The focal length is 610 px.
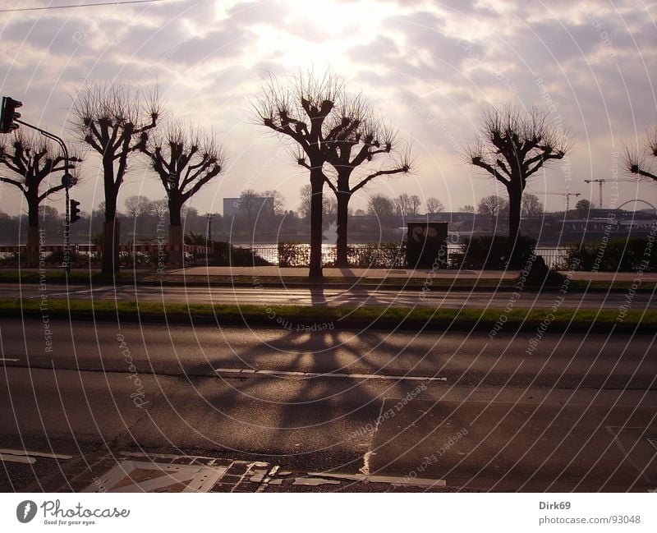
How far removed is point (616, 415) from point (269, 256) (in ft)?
103

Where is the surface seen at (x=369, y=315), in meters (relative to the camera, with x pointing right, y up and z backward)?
(0.89, -1.08, -13.29)

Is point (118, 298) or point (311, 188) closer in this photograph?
point (118, 298)

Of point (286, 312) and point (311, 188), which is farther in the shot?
point (311, 188)

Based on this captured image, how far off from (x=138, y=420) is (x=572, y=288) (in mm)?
19830

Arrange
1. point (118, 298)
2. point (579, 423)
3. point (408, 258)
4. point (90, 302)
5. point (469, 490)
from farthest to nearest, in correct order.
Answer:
point (408, 258) > point (118, 298) > point (90, 302) > point (579, 423) > point (469, 490)

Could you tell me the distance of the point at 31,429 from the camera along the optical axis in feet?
20.8

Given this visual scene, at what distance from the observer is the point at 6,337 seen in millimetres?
11422

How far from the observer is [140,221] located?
4247 cm

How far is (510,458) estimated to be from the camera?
219 inches

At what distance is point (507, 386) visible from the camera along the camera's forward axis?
8.21 m

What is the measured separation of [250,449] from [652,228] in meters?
32.3

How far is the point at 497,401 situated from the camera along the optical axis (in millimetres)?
7445

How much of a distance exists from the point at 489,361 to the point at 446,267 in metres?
23.2

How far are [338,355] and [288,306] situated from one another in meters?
5.00

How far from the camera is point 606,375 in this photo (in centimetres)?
877

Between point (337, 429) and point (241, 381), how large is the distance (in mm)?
2371

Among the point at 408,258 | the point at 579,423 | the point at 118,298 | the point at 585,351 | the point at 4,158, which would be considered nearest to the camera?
the point at 579,423

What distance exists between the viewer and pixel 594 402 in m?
7.40

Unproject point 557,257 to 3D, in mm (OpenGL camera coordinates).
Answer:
(12411, 490, -33031)

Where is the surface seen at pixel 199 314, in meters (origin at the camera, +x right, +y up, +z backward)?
(-2.87, -1.06, -13.52)

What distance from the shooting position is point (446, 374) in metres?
8.79

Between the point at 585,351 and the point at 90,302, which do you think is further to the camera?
the point at 90,302
